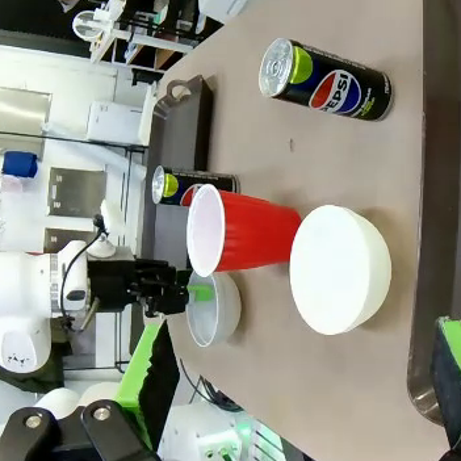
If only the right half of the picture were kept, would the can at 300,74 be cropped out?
no
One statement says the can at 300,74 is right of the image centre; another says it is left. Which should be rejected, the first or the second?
the second
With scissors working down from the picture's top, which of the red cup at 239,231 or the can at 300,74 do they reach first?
the can
